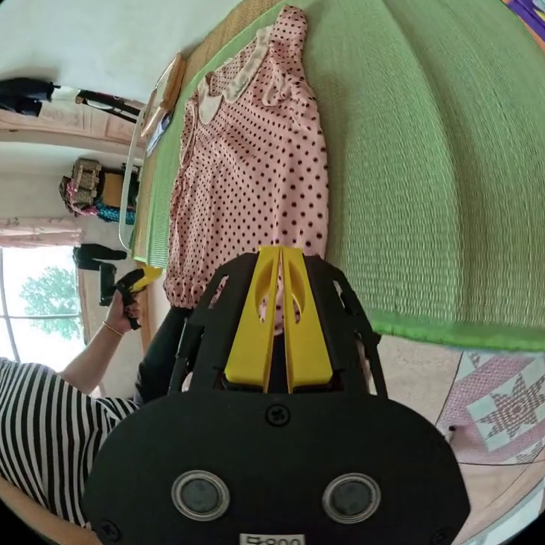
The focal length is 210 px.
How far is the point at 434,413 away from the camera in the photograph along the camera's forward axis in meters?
0.572

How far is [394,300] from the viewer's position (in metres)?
0.192

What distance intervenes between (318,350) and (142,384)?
558 millimetres

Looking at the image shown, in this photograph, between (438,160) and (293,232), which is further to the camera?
(293,232)

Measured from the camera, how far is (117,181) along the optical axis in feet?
6.690

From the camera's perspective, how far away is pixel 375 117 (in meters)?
0.188

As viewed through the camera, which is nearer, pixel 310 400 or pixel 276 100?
pixel 310 400

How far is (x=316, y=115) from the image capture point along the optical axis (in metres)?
0.226

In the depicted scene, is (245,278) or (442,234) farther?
(442,234)

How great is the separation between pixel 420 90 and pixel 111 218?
3.302 m

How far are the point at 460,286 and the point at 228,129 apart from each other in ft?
1.613

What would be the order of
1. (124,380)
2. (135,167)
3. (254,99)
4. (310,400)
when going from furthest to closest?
1. (124,380)
2. (135,167)
3. (254,99)
4. (310,400)

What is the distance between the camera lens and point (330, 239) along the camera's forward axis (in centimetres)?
24.3

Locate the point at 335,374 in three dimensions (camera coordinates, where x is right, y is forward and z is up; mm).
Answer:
(21, 64, -35)

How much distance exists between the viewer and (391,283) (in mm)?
194

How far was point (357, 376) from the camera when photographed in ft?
0.200

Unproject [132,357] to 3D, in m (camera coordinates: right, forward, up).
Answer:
(-2.462, 3.087, -1.550)

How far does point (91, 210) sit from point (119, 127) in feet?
3.614

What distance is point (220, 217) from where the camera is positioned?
39.5cm

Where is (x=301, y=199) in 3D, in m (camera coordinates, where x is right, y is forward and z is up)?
(0.037, 0.259, 0.094)

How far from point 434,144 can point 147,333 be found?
396.6 cm

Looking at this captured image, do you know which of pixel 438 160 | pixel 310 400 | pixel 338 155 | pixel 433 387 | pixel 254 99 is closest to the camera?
pixel 310 400

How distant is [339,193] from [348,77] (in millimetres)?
182
